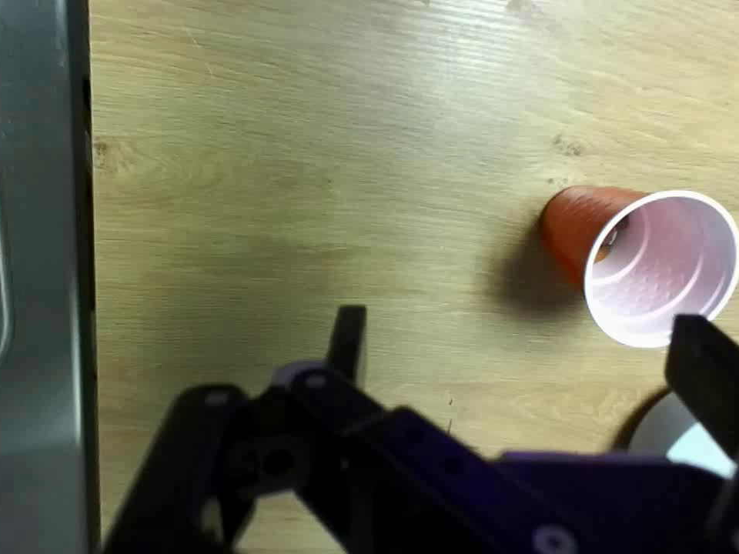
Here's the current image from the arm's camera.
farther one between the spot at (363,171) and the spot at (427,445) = spot at (363,171)
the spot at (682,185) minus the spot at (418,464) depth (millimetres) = 363
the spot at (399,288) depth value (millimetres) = 455
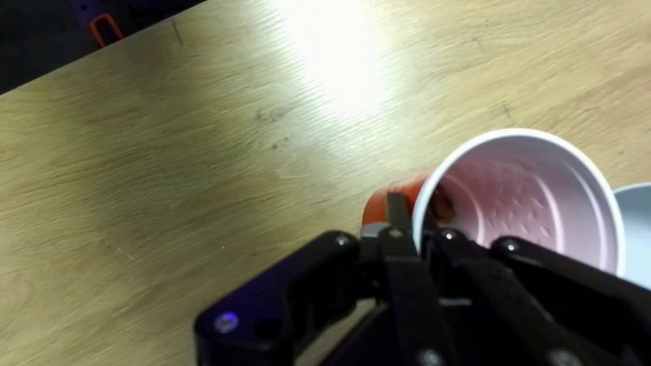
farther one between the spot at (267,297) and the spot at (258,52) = spot at (258,52)
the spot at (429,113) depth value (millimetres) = 338
